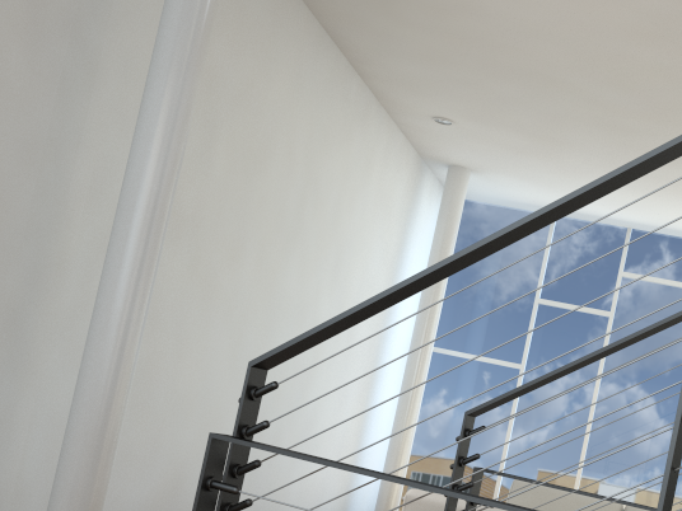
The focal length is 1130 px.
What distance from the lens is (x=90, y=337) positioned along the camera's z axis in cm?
321

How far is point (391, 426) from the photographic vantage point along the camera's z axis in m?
7.80

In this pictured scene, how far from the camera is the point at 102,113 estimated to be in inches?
139

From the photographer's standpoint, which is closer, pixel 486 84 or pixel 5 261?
pixel 5 261

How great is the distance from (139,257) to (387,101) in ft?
10.3

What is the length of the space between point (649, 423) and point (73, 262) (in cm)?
523

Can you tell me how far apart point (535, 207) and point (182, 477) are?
419 cm

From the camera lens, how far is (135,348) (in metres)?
3.23

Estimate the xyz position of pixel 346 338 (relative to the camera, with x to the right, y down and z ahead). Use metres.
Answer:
(0.03, 0.47, 6.39)

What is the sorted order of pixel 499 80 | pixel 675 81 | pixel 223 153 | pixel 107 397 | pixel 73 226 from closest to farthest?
pixel 107 397 < pixel 73 226 < pixel 223 153 < pixel 675 81 < pixel 499 80

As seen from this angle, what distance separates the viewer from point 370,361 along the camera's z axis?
22.9ft

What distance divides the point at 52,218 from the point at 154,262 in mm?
343

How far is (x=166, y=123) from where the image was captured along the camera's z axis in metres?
3.26

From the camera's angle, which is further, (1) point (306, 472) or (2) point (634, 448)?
(2) point (634, 448)

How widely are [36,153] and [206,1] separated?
64 cm

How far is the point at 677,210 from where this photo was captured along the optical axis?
703 cm

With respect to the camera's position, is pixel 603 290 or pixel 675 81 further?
pixel 603 290

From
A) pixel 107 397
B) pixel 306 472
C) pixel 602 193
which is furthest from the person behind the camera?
pixel 306 472

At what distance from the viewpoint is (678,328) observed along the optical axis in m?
7.73

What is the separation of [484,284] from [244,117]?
395cm

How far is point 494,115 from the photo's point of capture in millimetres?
5906

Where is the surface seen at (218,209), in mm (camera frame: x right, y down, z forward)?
(-466, -174, 4437)

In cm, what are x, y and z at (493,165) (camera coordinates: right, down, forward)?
(95, -56, 703)
